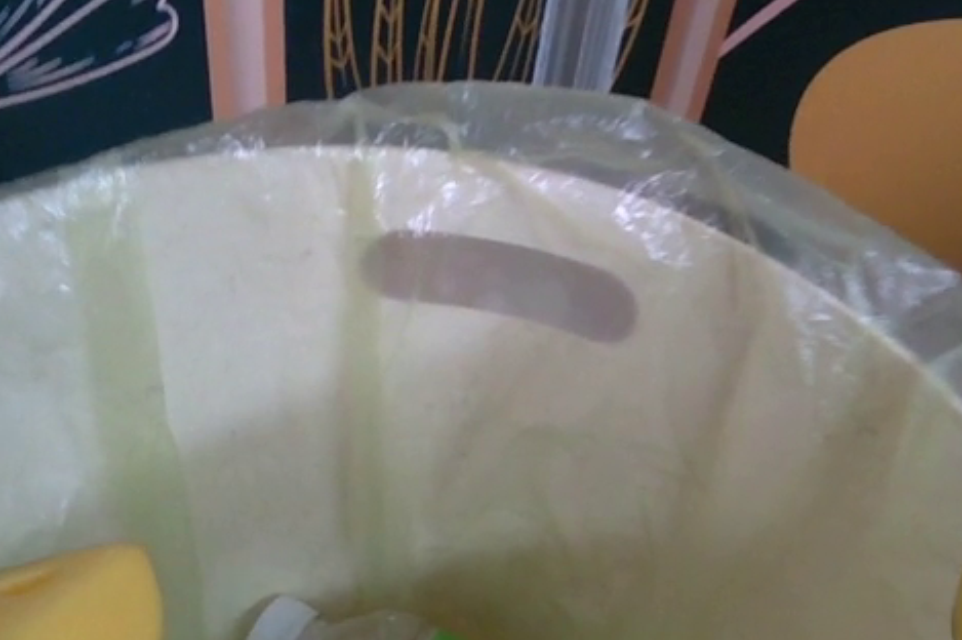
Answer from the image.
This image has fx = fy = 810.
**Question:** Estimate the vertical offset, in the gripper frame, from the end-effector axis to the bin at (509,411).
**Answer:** 9.0 cm down.

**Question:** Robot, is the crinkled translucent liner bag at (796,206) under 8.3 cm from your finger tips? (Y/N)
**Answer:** N.

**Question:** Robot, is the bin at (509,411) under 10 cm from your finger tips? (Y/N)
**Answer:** N.

